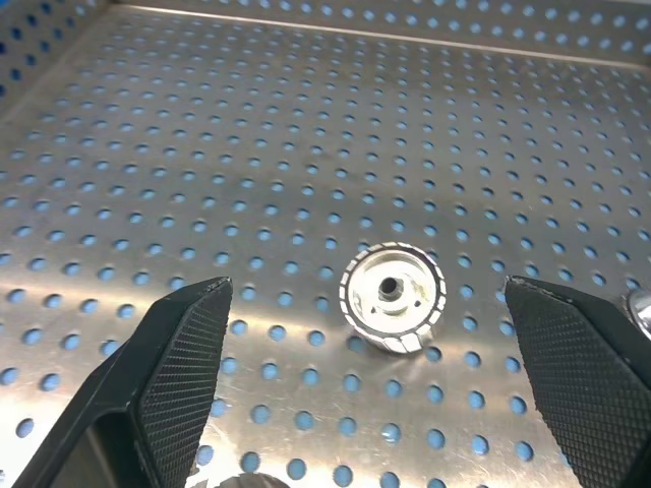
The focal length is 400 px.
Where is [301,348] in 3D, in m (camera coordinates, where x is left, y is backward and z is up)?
(0.008, -0.182, -0.047)

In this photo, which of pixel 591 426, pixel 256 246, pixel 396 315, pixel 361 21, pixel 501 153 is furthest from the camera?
pixel 361 21

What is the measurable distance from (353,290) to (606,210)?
185 millimetres

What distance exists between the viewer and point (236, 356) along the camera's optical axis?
0.178 metres

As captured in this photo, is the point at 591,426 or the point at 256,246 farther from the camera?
the point at 256,246

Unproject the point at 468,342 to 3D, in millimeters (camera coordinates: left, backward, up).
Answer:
(-70, -189, -46)

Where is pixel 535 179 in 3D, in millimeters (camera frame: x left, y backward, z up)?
(-139, -257, 41)

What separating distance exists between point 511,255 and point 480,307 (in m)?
0.041

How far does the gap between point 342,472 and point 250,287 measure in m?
0.091

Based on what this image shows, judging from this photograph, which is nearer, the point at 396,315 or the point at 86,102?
the point at 396,315

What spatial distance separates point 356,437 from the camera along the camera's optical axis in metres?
0.163

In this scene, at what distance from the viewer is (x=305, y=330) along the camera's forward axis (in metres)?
0.187

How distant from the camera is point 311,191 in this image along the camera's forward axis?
23.9 cm

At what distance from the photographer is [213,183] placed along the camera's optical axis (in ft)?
0.776

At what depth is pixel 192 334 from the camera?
0.077 meters

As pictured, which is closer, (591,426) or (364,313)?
(591,426)

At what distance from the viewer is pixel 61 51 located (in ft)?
0.980

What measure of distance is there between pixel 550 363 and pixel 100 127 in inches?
10.97

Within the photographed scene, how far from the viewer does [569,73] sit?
328 mm

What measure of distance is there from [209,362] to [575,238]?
0.741ft

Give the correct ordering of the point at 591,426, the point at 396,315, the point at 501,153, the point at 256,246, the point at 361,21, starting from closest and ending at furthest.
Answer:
the point at 591,426, the point at 396,315, the point at 256,246, the point at 501,153, the point at 361,21

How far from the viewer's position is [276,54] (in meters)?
0.316

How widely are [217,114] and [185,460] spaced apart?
24.1 cm
